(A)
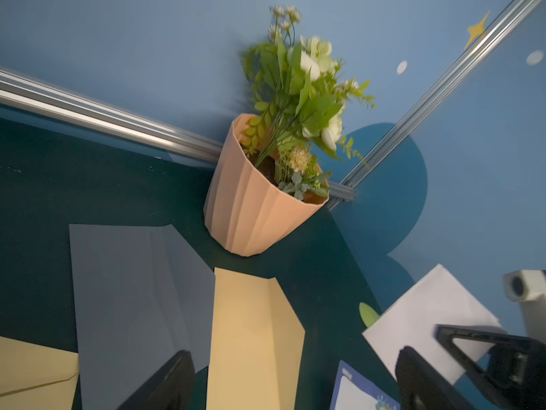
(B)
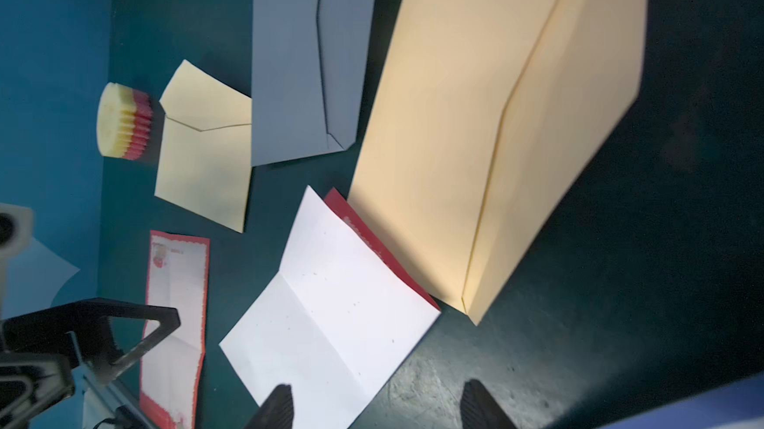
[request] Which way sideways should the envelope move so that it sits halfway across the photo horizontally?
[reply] left
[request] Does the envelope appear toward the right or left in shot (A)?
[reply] left
